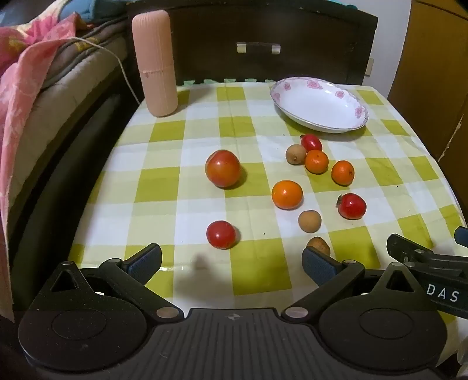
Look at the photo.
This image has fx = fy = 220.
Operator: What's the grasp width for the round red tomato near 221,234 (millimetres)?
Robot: Something like 32 millimetres.
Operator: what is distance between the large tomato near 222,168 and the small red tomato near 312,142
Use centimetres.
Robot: Just about 14.3 centimetres.
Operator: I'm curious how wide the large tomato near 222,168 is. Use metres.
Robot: It's about 0.040 metres across.
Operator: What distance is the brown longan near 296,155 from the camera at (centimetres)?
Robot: It's 27.4 centimetres away.
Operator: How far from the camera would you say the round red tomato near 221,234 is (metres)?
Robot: Looks like 0.202 metres.
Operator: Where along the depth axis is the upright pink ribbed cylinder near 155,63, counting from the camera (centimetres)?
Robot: I'd estimate 27.2 centimetres.
